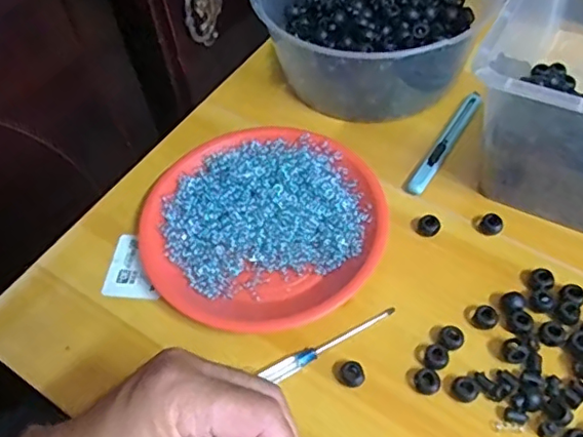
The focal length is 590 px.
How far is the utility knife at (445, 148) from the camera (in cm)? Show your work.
Edges: (479, 94), (410, 193)
Actual size parallel to the image plane ≈ 11.1 cm
Apparent size = √((479 - 410)² + (193 - 94)²) = 121 px
Depth = focal length · actual size / apparent size = 590 · 11.1 / 121 = 54.1 cm
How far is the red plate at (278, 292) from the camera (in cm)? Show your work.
Edges: (136, 229), (388, 229)
Actual size parallel to the image plane ≈ 21.1 cm
Apparent size = 388 - 136 = 252 px
Depth = focal length · actual size / apparent size = 590 · 21.1 / 252 = 49.4 cm
